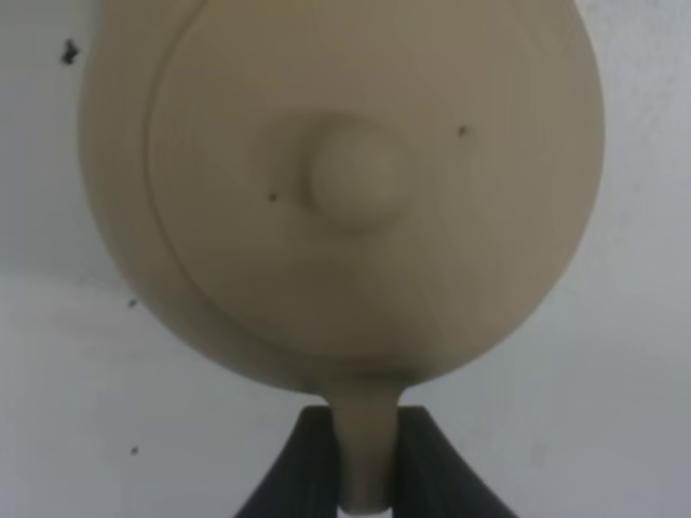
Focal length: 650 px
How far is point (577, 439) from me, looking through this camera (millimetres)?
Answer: Somewhere near 263mm.
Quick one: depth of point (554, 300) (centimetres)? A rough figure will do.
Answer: Point (554, 300) sits about 23cm away.
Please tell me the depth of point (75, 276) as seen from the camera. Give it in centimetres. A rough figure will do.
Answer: 22cm, roughly.
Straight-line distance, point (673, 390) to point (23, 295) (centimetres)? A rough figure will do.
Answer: roughly 24cm
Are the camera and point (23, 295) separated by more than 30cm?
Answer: No
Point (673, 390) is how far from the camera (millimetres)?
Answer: 251mm from the camera.
